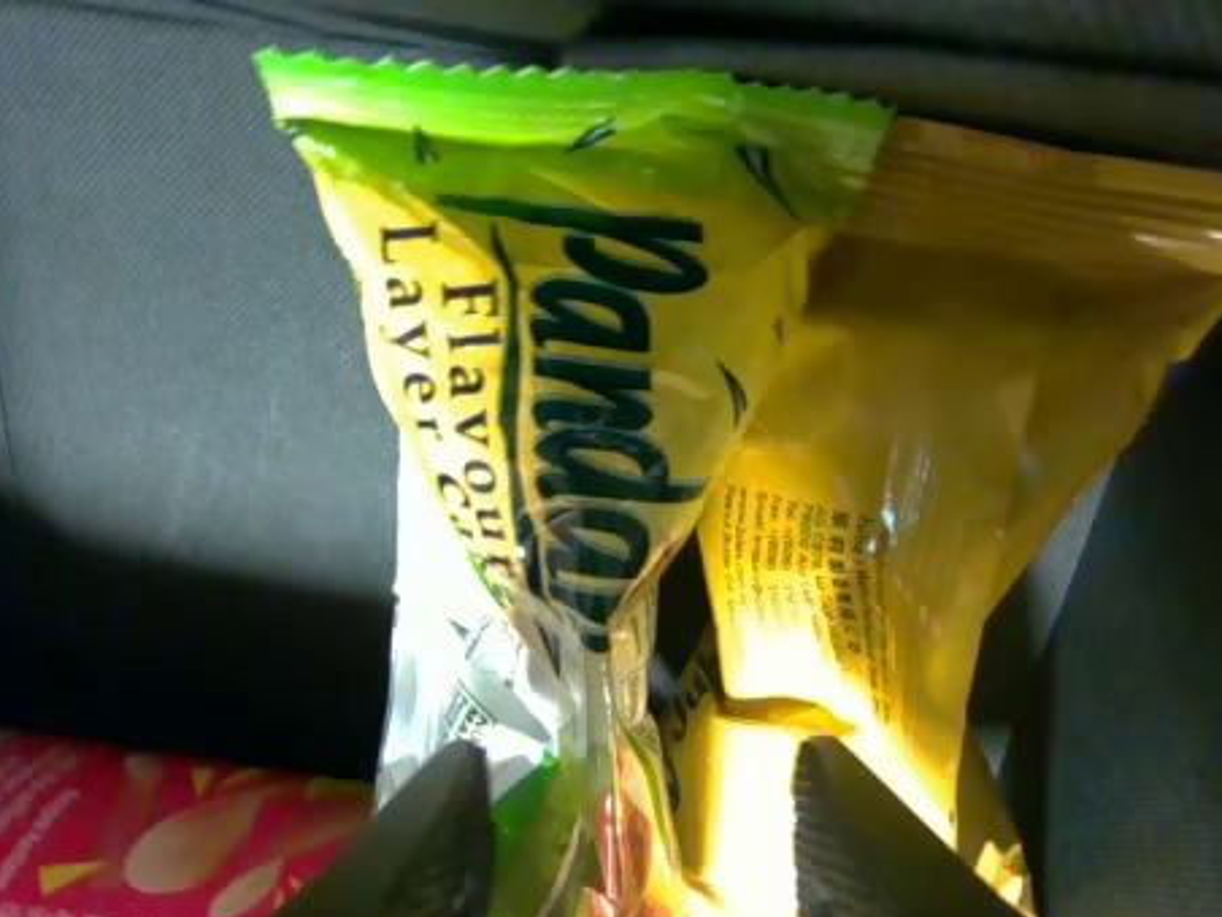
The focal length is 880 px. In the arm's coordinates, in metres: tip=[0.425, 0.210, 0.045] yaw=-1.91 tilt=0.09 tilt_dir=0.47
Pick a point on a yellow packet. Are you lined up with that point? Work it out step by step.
Yellow packet: at (1036, 269)
Spot straight below the gripper: (630, 781)
Gap right in the picture ~ 0.042 m
Gap up in the picture ~ 0.054 m
Picture right, in the arm's axes = (cos(yaw), sin(yaw)) = (cos(-1.91), sin(-1.91)) = (-0.333, -0.943)
Picture up, in the arm's axes = (-sin(yaw), cos(yaw)) = (0.943, -0.333)
Move = gap right * picture right + gap up * picture up = 0.042 * (-0.333, -0.943) + 0.054 * (0.943, -0.333) = (0.037, -0.058) m
New position = tip + move = (0.425, 0.210) + (0.037, -0.058) = (0.462, 0.152) m
Distance to move = sqrt(0.037**2 + (-0.058)**2) = 0.069 m
Lined up (within 0.02 m)? 0.069 >= 0.02, so no
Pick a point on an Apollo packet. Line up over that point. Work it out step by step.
Apollo packet: at (579, 217)
Spot straight below the gripper: (630, 781)
Gap right in the picture ~ -0.004 m
Gap up in the picture ~ 0.060 m
Picture right, in the arm's axes = (cos(yaw), sin(yaw)) = (cos(-1.91), sin(-1.91)) = (-0.333, -0.943)
Picture up, in the arm's axes = (-sin(yaw), cos(yaw)) = (0.943, -0.333)
Move = gap right * picture right + gap up * picture up = -0.004 * (-0.333, -0.943) + 0.060 * (0.943, -0.333) = (0.058, -0.016) m
New position = tip + move = (0.425, 0.210) + (0.058, -0.016) = (0.483, 0.194) m
Distance to move = sqrt(0.058**2 + (-0.016)**2) = 0.060 m
Lined up already (within 0.02 m)? 0.060 >= 0.02, so no
